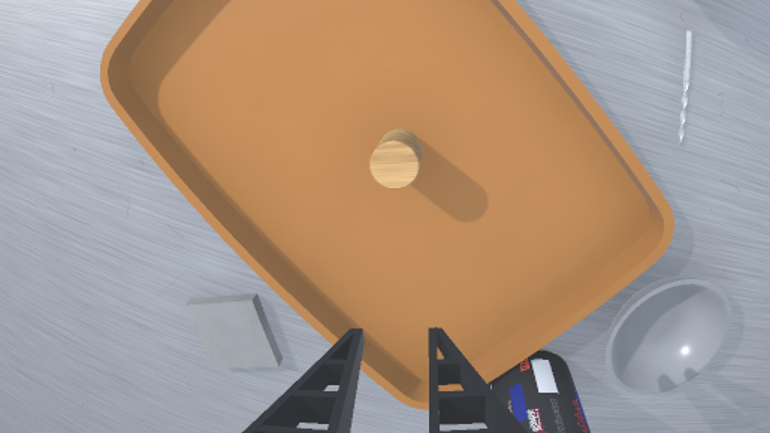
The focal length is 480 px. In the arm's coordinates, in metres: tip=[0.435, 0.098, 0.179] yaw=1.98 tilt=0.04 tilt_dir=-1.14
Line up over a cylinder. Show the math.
Cylinder: pixel (396, 159)
Spot straight below the gripper: (422, 173)
Gap right in the image ≈ -0.009 m
Gap up in the image ≈ 0.016 m
Image right, in the arm's axes = (cos(yaw), sin(yaw)) = (cos(1.98), sin(1.98)) = (-0.398, 0.917)
Image up, in the arm's axes = (-sin(yaw), cos(yaw)) = (-0.917, -0.398)
Move = gap right × image right + gap up × image up = -0.009 × (-0.398, 0.917) + 0.016 × (-0.917, -0.398) = (-0.011, -0.015) m
Goal = tip + move = (0.435, 0.098) + (-0.011, -0.015) = (0.424, 0.083) m
Length of the move = √((-0.011)² + (-0.015)²) = 0.019 m
Lined up before the move (within 0.02 m)? 0.019 < 0.02, so yes
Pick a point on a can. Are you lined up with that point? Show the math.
Can: pixel (553, 420)
Spot straight below the gripper: (422, 173)
Gap right in the image ≈ 0.063 m
Gap up in the image ≈ -0.113 m
Image right, in the arm's axes = (cos(yaw), sin(yaw)) = (cos(1.98), sin(1.98)) = (-0.398, 0.917)
Image up, in the arm's axes = (-sin(yaw), cos(yaw)) = (-0.917, -0.398)
Move = gap right × image right + gap up × image up = 0.063 × (-0.398, 0.917) + (-0.113) × (-0.917, -0.398) = (0.079, 0.103) m
Goal = tip + move = (0.435, 0.098) + (0.079, 0.103) = (0.514, 0.201) m
Length of the move = √(0.079² + 0.103²) = 0.130 m
Lined up (within 0.02 m)? 0.130 ≥ 0.02, so no
